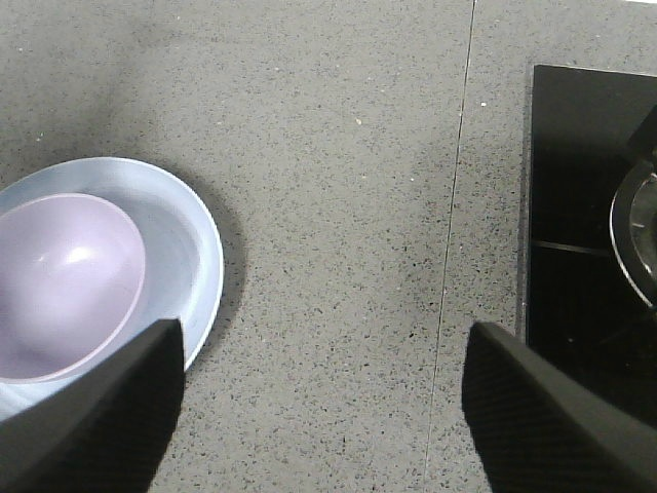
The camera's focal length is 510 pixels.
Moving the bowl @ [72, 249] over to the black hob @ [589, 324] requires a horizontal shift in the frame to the right.
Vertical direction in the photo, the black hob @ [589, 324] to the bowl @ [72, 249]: up.
